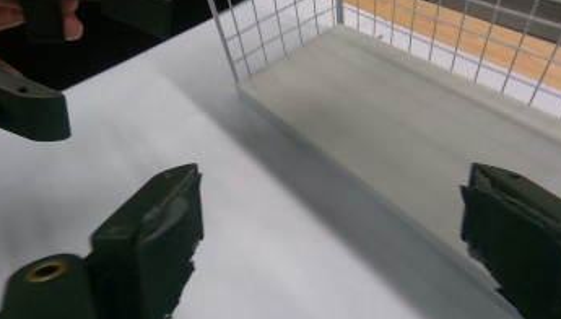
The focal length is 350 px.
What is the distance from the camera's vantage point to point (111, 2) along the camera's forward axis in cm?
20.5

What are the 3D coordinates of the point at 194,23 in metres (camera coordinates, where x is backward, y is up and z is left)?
(-0.539, 0.203, 0.128)

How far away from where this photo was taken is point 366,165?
282 millimetres

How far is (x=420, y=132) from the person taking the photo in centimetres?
29.2

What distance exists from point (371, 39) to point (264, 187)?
214 millimetres

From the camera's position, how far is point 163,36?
0.215m

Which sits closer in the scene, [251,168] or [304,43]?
[251,168]

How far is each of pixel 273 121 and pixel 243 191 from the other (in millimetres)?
79

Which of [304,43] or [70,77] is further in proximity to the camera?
[70,77]

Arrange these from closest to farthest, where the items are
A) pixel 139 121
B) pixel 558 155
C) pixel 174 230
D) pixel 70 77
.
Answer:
pixel 174 230 < pixel 558 155 < pixel 139 121 < pixel 70 77

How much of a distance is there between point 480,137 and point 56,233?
1.196 ft

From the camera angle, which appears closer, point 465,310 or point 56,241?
point 465,310

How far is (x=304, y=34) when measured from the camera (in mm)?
435

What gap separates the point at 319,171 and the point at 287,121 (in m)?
0.060

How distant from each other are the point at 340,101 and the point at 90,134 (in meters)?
0.268

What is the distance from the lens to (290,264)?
0.253 meters

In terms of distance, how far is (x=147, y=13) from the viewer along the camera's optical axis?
206 millimetres

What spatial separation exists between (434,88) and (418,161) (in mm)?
90

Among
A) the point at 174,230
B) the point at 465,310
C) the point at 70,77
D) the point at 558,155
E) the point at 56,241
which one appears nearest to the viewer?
the point at 174,230

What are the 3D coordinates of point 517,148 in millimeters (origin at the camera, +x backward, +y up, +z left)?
(-263, 8, -185)

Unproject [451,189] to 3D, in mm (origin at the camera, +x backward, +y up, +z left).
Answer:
(-252, -22, -126)

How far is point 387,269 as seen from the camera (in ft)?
0.775

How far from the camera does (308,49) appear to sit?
39.8 cm
